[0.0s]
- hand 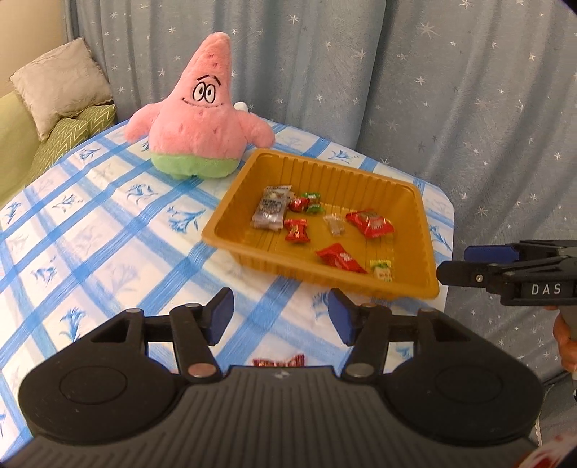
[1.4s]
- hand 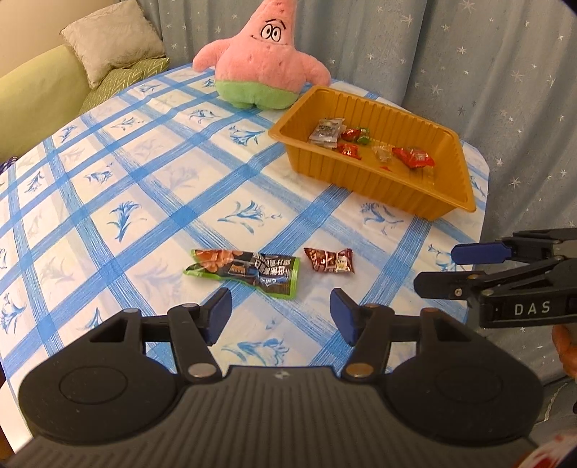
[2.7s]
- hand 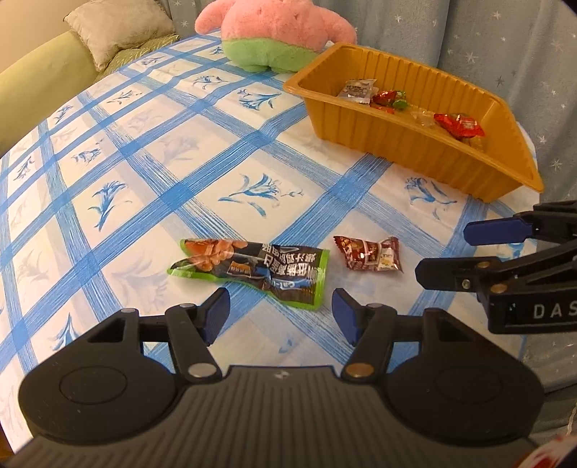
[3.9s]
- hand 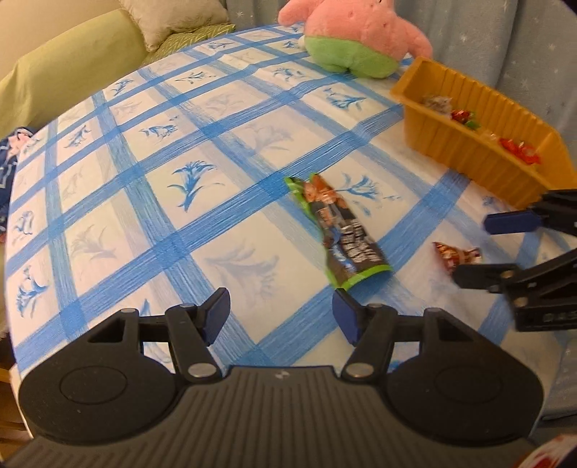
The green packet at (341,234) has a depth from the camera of 0.195 metres.
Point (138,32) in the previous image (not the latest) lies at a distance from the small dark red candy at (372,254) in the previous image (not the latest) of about 1.294 metres.
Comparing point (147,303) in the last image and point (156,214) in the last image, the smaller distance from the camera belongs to point (147,303) in the last image.
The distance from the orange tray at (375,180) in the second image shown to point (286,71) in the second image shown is 0.250 metres.
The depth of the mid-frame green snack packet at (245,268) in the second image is 0.255 metres.
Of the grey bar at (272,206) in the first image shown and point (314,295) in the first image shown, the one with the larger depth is the grey bar at (272,206) in the first image shown.
